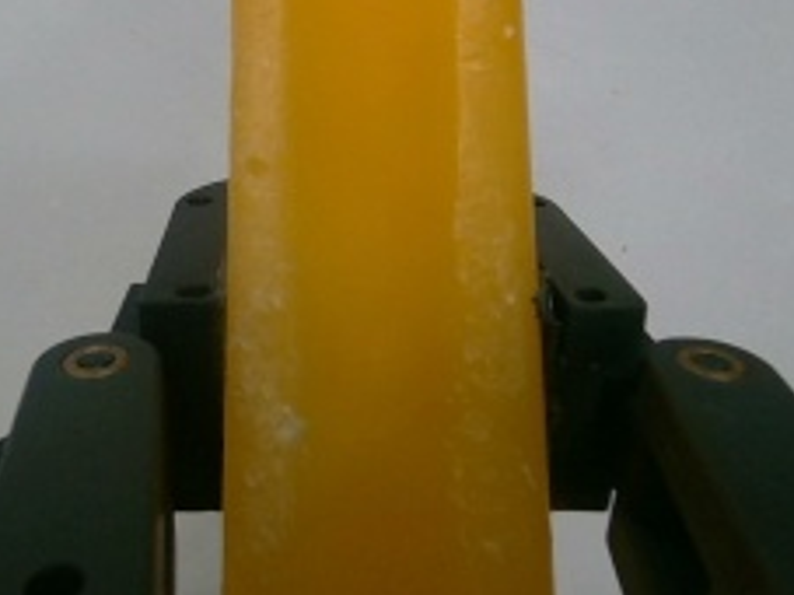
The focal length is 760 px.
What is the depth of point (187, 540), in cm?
17.0
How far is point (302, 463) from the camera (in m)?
0.075
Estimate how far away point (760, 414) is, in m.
0.067
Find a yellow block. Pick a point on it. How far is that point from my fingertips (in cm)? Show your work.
Where the fingertips would meet: at (345, 229), depth ≈ 10.8 cm
Yellow block: at (386, 463), depth ≈ 7.5 cm
Ahead = object depth - fingertip depth = 7.5 - 10.8 = -3.3 cm
Right of the fingertips ≈ 0.3 cm
Down from the fingertips ≈ 2.4 cm
Distance = sqrt(ahead^2 + right^2 + down^2) = sqrt((-3.3)^2 + 0.3^2 + 2.4^2) = 4.1 cm
